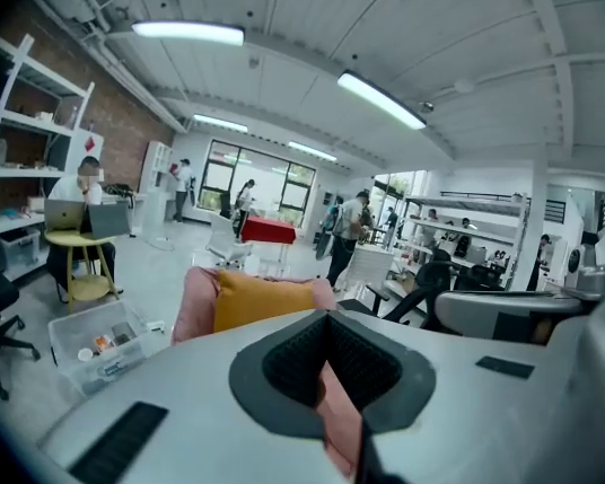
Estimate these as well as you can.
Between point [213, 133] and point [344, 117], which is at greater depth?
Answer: point [213, 133]
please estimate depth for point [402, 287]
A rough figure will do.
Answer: about 2.8 m
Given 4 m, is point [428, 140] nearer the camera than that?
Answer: yes
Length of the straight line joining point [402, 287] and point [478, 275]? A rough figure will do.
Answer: about 1.9 m
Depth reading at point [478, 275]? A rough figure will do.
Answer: about 1.0 m
